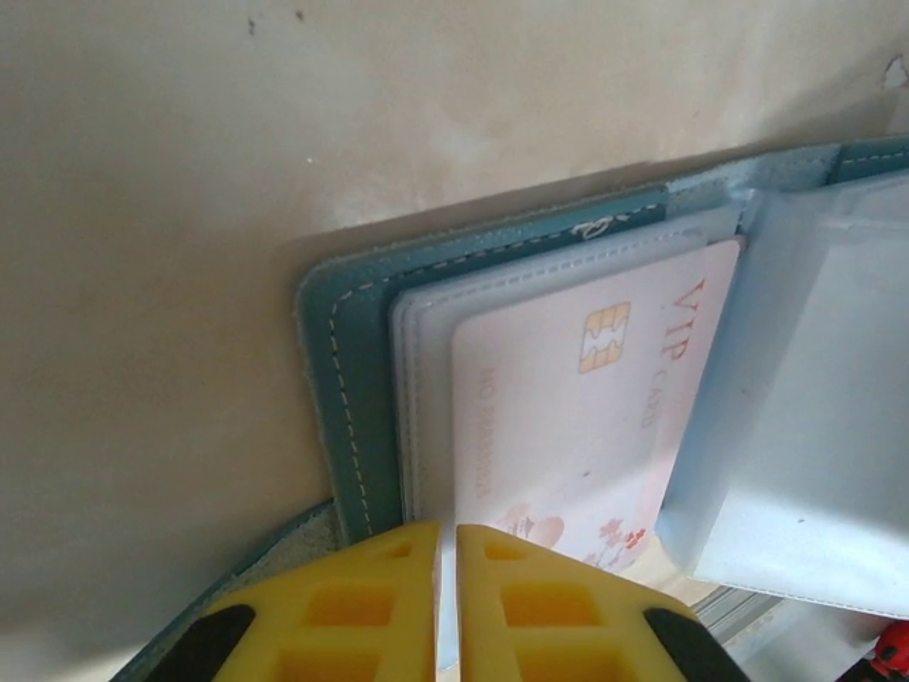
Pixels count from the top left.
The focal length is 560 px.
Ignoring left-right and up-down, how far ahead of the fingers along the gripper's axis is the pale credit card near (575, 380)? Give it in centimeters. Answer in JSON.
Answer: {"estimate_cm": 1.0}
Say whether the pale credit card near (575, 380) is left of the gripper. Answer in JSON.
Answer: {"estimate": false}
